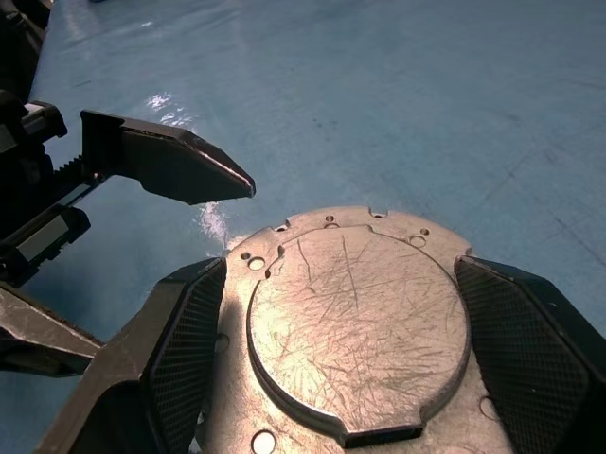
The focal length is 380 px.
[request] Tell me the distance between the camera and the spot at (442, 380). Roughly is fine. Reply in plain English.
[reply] The picture puts the spot at (442, 380) at a depth of 79 millimeters.
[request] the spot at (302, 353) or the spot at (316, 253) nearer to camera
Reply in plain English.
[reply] The nearer to the camera, of the spot at (302, 353) and the spot at (316, 253), is the spot at (302, 353).
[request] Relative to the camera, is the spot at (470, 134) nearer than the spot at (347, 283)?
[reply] Nope
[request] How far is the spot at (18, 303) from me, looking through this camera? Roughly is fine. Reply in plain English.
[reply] From the lens, the spot at (18, 303) is about 92 millimeters away.
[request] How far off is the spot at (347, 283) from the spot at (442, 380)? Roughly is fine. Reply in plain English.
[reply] The Euclidean distance from the spot at (442, 380) to the spot at (347, 283) measures 33 millimeters.
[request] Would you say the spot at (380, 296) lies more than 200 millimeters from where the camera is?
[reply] Nope
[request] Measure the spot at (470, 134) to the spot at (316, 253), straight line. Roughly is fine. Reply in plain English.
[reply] The distance separating the spot at (470, 134) and the spot at (316, 253) is roughly 153 millimeters.
